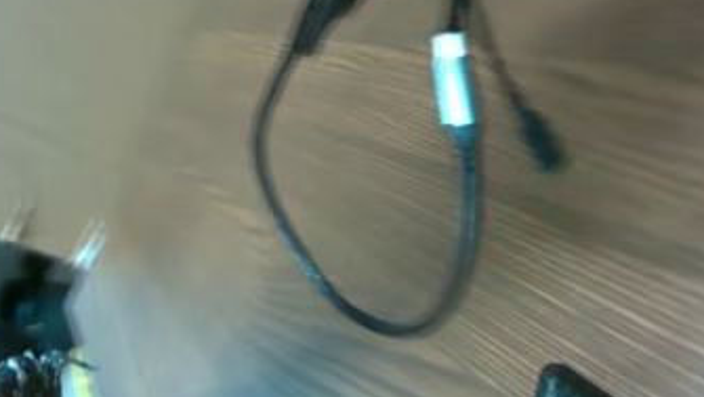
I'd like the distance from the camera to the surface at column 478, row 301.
Roughly 35.1 centimetres from the viewpoint.
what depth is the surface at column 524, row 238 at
It's 34.1 centimetres away.
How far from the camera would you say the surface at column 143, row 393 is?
It's 63.4 centimetres away.
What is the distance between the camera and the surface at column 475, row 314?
It's about 34.9 centimetres away.
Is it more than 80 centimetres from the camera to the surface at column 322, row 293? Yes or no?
No
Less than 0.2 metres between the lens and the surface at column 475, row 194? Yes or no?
No
